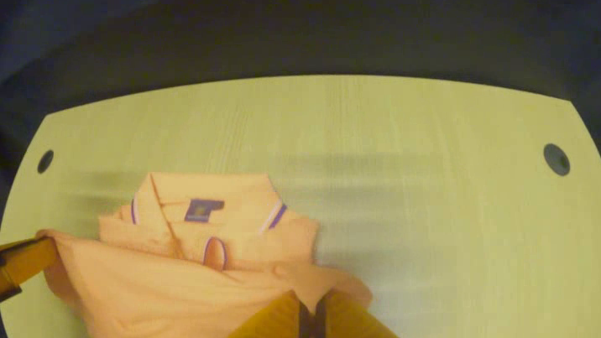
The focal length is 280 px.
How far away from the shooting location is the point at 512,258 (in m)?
0.22

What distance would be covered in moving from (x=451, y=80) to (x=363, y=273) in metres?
0.37

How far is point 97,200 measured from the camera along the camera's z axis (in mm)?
321

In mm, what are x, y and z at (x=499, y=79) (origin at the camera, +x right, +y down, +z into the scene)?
(334, -177, 339)

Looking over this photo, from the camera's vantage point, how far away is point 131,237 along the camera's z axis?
27.2cm

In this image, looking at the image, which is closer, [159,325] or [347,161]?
[159,325]

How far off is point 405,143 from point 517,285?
248mm

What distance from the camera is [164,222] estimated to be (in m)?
0.28

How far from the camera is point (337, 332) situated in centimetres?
9.0

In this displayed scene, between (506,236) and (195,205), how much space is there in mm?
371

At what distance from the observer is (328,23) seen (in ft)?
0.95

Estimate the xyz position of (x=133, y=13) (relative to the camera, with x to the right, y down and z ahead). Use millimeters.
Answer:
(-226, -240, 249)

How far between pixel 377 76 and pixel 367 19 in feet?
0.44

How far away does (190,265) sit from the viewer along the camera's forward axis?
23.3cm

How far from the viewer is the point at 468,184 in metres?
0.28

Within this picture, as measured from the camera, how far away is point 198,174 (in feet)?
1.06

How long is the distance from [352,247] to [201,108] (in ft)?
1.06

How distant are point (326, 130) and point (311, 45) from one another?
136 mm

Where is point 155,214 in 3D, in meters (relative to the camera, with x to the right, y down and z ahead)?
(-0.174, 0.060, 0.285)

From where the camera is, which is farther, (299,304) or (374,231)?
(374,231)

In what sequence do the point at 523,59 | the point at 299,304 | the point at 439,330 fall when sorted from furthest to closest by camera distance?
1. the point at 523,59
2. the point at 439,330
3. the point at 299,304

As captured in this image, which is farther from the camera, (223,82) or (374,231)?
(223,82)

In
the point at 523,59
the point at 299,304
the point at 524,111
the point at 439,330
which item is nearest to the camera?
the point at 299,304
